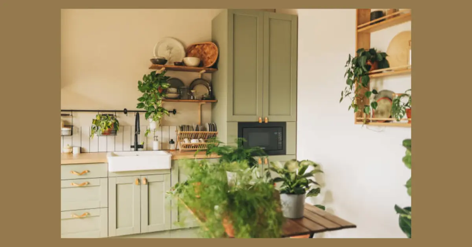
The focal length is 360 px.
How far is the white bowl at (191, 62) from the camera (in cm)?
403.1
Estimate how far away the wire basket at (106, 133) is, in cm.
378.3
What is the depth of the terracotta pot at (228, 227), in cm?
142.2
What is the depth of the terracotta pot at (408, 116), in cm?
247.9
